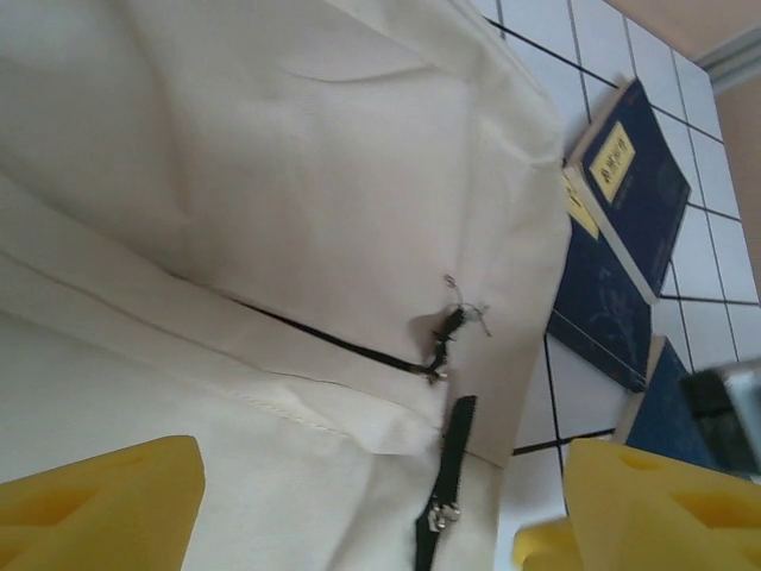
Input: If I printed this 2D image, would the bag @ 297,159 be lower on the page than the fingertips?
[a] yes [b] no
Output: b
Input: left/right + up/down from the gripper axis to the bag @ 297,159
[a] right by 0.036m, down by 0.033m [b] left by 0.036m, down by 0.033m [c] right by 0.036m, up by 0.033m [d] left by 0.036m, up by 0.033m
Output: d
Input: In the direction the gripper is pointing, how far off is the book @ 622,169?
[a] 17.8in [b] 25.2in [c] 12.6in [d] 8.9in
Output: c
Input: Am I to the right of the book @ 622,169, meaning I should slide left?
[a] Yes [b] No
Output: b
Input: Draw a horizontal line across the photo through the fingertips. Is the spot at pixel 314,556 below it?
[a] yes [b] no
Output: a
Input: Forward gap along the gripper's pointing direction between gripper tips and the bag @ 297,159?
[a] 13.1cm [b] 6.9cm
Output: a
